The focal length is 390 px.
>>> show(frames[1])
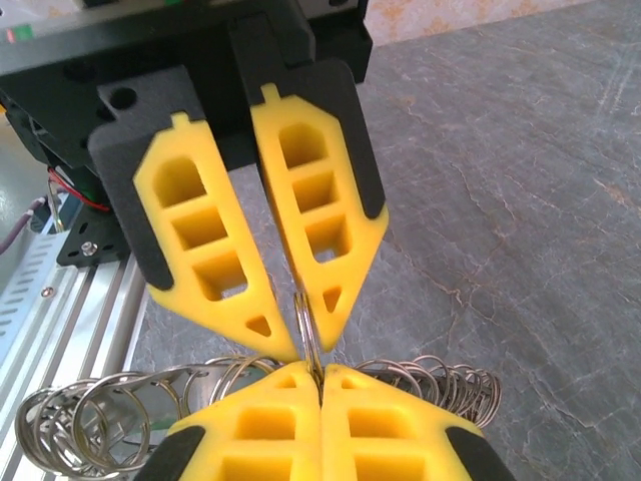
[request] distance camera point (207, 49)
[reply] 9.7 cm, roughly.
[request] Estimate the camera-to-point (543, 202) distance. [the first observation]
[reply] 32.1 cm, roughly.
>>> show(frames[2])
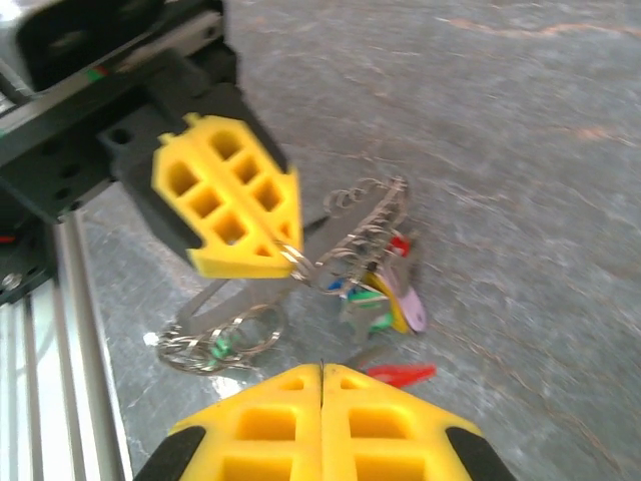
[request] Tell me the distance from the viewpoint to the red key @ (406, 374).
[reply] That's 21.4 cm.
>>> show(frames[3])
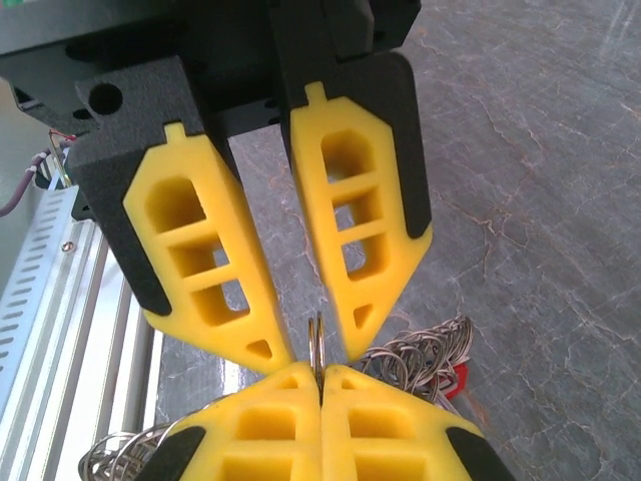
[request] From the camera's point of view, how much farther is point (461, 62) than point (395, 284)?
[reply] It's 30.0 cm deeper.
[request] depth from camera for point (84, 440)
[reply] Roughly 24.4 cm from the viewpoint.
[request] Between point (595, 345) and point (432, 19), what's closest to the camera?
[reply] It looks like point (595, 345) is nearer.
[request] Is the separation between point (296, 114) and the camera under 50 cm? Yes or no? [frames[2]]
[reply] Yes.
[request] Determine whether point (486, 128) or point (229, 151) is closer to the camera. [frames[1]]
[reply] Point (229, 151) sits closer.
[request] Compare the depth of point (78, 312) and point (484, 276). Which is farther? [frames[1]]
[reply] That would be point (78, 312).
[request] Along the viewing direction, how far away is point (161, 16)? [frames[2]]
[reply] That's 13.8 cm.
